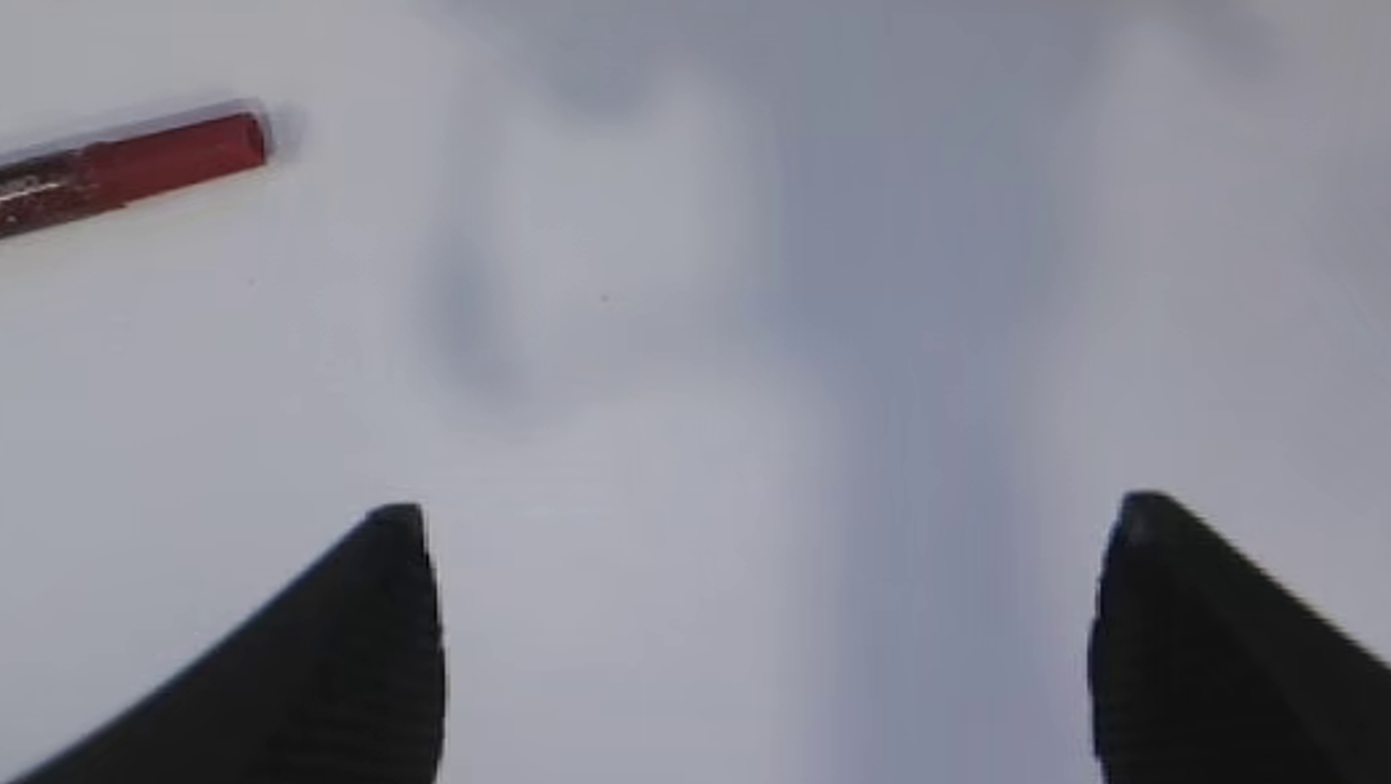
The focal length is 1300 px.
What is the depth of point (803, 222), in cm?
28.5
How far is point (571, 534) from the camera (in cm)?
29.0
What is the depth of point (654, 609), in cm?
29.3
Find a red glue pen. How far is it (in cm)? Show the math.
Location: (73, 185)
Edge pixels: (80, 148), (96, 213)
Size in pixels = √((96 − 80)² + (213 − 148)²) = 67 px
True size ≈ 1.3 cm
Depth = focal length × true size ÷ size in pixels = 1300 × 1.3 ÷ 67 = 25.2 cm
